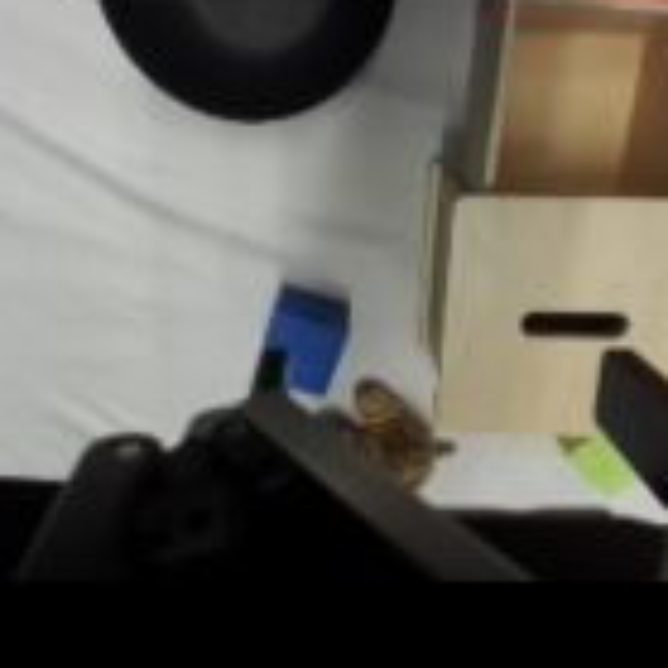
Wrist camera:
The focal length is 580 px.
Where in the image do you see any drawer, and how far from the camera (in cm)? Return JSON. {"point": [603, 103], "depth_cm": 38.1}
Give the pixel coordinates of any box. Return JSON. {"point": [569, 281]}
Checking: how far is the spot at column 74, row 252 from my camera right now? Report lengths in cm. Return JSON. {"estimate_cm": 45.3}
